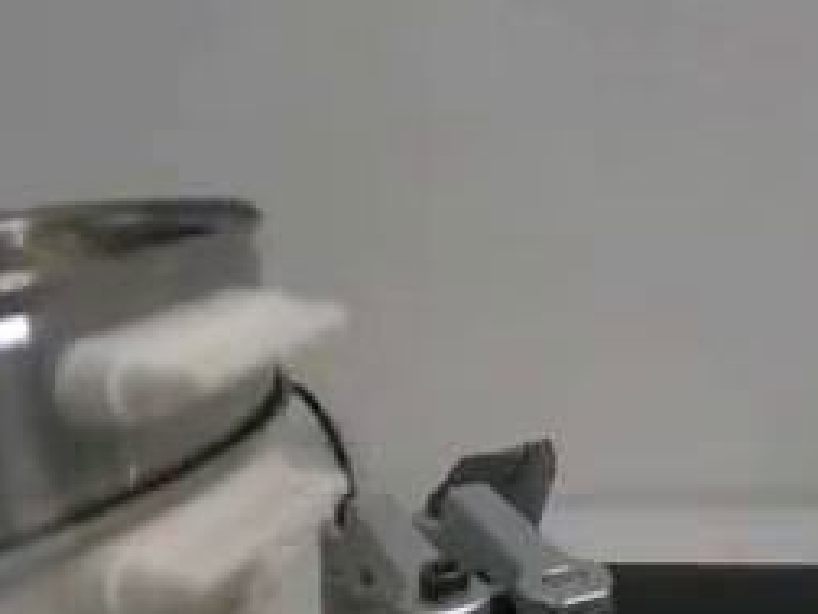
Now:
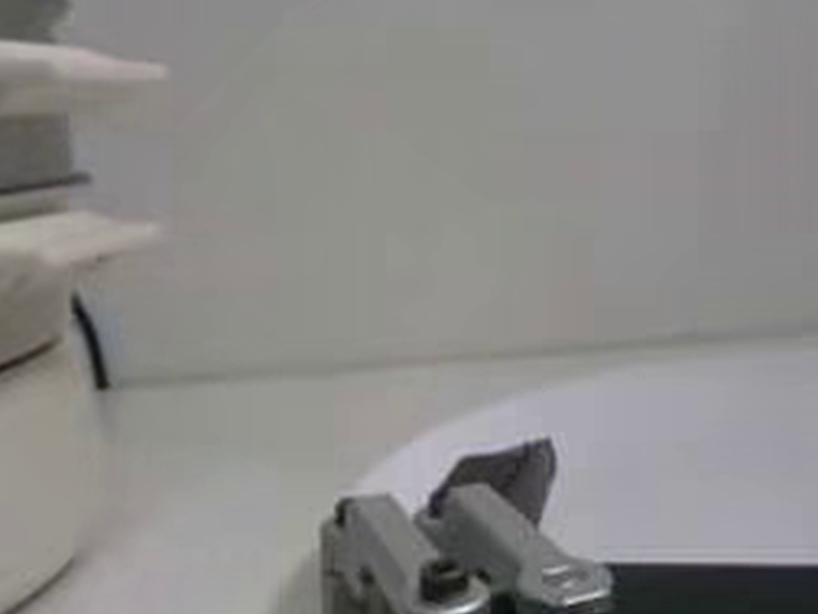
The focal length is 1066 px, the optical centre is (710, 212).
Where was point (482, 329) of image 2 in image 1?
[719, 469]
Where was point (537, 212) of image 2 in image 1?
[780, 348]
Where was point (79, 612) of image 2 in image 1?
out of view
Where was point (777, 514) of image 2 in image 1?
out of view
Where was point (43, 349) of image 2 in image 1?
out of view
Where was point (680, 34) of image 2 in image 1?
out of view
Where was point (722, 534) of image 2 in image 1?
out of view
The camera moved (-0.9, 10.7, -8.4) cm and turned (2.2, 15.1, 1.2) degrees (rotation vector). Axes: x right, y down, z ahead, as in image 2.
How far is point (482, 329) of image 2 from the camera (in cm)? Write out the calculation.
Match in image 1: (719, 469)
Lens distortion: small
Without the rotation = (719, 469) rotated by (-2.2, -15.1, -1.2) degrees = (437, 525)
Disparity in y = 525 - 329 = 196 px
Pixels from centre = 525 - 212 = 313 px
Depth = (focal length * move down - pixels from centre * move ahead) / disparity = (1066 * 10.7 - 313 * (-8.4)) / 196 = (11406.2 - (-2629.2)) / 196 = 14035.4 / 196 = 71.6 cm
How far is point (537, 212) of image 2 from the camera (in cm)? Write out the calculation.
Match in image 1: (780, 348)
Lens distortion: small
Without the rotation = (780, 348) rotated by (-2.2, -15.1, -1.2) degrees = (499, 394)
Disparity in y = 394 - 212 = 182 px
Pixels from centre = 394 - 212 = 182 px
Depth = (focal length * move down - pixels from centre * move ahead) / disparity = (1066 * 10.7 - 182 * (-8.4)) / 182 = (11406.2 - (-1528.8)) / 182 = 12935 / 182 = 71.1 cm
